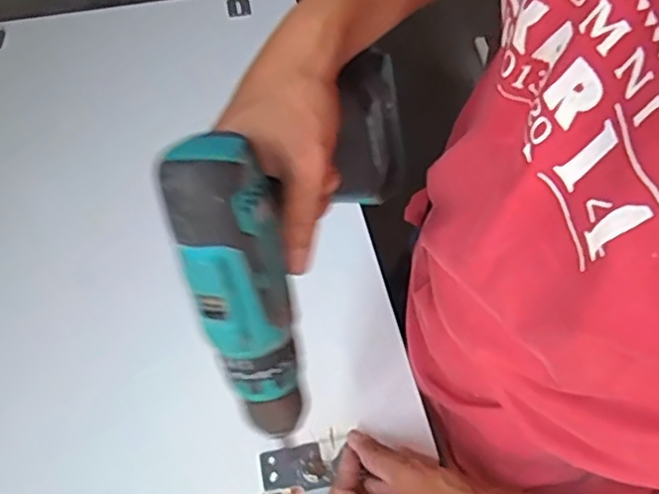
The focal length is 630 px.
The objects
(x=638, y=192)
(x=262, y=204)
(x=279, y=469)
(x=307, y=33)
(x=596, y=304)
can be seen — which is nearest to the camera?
(x=638, y=192)

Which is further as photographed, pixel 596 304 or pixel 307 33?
pixel 307 33

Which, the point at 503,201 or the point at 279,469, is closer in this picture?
the point at 503,201

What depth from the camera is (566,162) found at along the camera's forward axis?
280mm

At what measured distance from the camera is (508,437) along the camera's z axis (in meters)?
0.433

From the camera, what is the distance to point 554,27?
0.270 metres

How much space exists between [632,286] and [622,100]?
2.84 inches

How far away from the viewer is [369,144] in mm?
431

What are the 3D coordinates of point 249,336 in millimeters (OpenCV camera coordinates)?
(-42, 47, 325)

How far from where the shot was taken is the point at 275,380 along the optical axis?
34.8 cm

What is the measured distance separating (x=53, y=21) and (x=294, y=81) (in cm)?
73.9

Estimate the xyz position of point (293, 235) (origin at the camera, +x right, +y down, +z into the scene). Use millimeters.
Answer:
(-20, -6, 343)

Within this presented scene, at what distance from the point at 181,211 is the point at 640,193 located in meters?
0.193

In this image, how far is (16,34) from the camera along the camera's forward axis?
2.940 ft

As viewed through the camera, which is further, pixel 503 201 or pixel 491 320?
pixel 491 320

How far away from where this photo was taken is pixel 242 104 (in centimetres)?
34.6

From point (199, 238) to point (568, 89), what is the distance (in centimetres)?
17.5

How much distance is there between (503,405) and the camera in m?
0.416

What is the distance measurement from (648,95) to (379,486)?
1.072 ft

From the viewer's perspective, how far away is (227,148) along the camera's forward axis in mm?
294

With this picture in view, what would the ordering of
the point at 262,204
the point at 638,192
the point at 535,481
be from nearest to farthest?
the point at 638,192
the point at 262,204
the point at 535,481

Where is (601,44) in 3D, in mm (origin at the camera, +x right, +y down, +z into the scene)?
(104, -78, 247)

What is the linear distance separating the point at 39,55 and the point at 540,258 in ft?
2.730
